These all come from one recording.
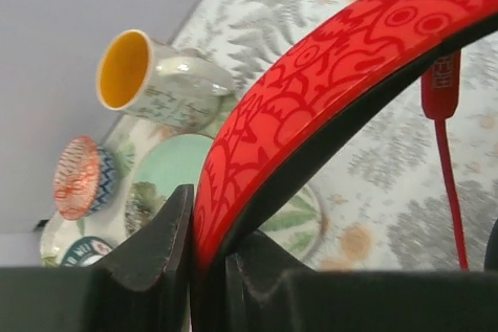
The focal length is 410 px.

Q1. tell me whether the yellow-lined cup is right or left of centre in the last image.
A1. Left.

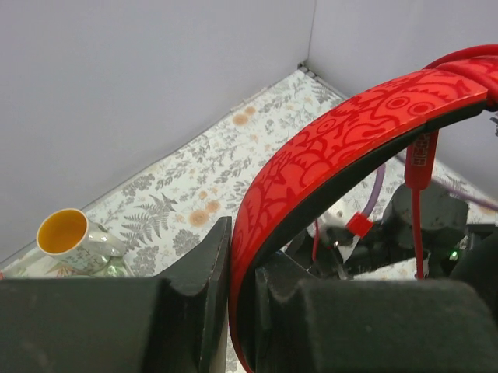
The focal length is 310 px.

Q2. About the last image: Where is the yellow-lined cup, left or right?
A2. Left.

